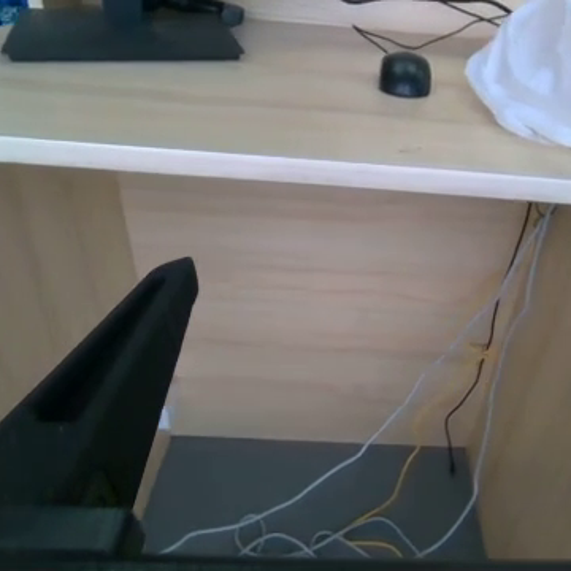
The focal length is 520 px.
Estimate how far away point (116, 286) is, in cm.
90.6
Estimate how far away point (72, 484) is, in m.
0.07
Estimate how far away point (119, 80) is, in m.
0.48
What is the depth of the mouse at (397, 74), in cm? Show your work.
Actual size ≈ 5.0 cm
Endpoints: (379, 74), (430, 74)
Apparent size = 430 - 379 = 51 px
Distance from the camera = focal length · actual size / apparent size = 520 · 5.0 / 51 = 51.0 cm
